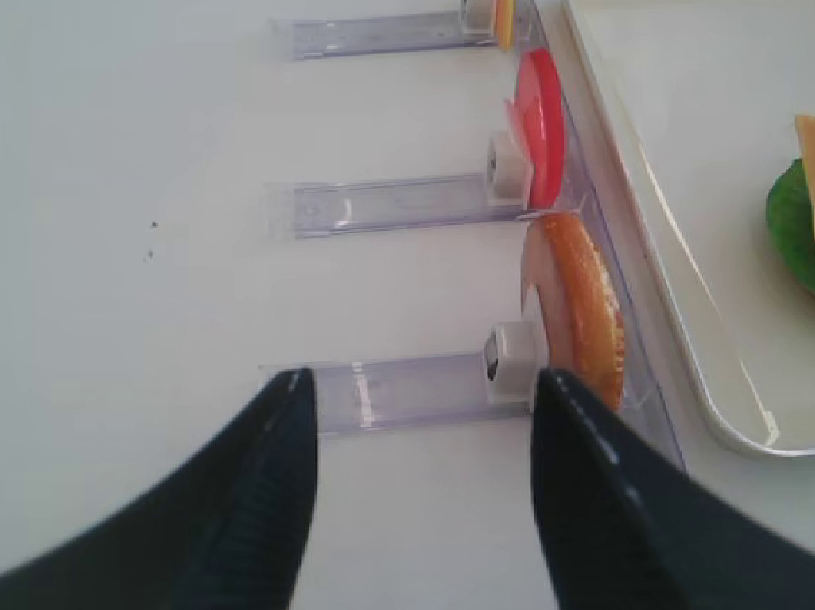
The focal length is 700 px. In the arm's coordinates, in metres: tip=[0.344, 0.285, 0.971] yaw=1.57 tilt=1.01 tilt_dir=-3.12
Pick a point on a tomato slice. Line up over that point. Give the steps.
Tomato slice: at (539, 143)
Going straight down, the gripper lands at: (442, 601)
Offset right in the picture ≈ 0.055 m
Offset up in the picture ≈ 0.191 m
Picture right, in the arm's axes = (cos(yaw), sin(yaw)) = (cos(1.57), sin(1.57)) = (0.001, 1.000)
Picture up, in the arm's axes = (-sin(yaw), cos(yaw)) = (-1.000, 0.001)
Move = offset right × picture right + offset up × picture up = 0.055 × (0.001, 1.000) + 0.191 × (-1.000, 0.001) = (-0.191, 0.055) m
Goal = tip + move = (0.344, 0.285) + (-0.191, 0.055) = (0.153, 0.340) m
Length of the move = √((-0.191)² + 0.055²) = 0.199 m
Lined up already (within 0.02 m)? 0.199 ≥ 0.02, so no
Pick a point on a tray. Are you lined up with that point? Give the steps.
Tray: at (705, 381)
Going straight down, the gripper lands at: (442, 601)
Offset right in the picture ≈ 0.120 m
Offset up in the picture ≈ 0.083 m
Picture right, in the arm's axes = (cos(yaw), sin(yaw)) = (cos(1.57), sin(1.57)) = (0.001, 1.000)
Picture up, in the arm's axes = (-sin(yaw), cos(yaw)) = (-1.000, 0.001)
Move = offset right × picture right + offset up × picture up = 0.120 × (0.001, 1.000) + 0.083 × (-1.000, 0.001) = (-0.083, 0.120) m
Goal = tip + move = (0.344, 0.285) + (-0.083, 0.120) = (0.261, 0.405) m
Length of the move = √((-0.083)² + 0.120²) = 0.146 m
Lined up (within 0.02 m)? 0.146 ≥ 0.02, so no
